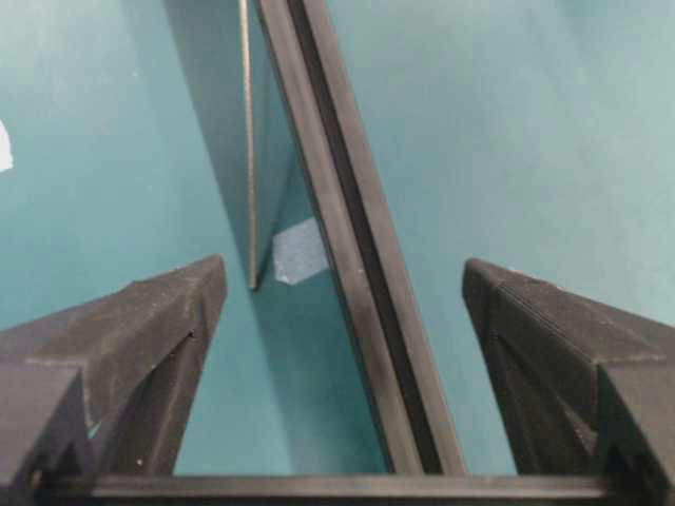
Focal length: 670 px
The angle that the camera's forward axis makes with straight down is 10 deg.
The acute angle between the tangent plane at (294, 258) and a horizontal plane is 1 deg.
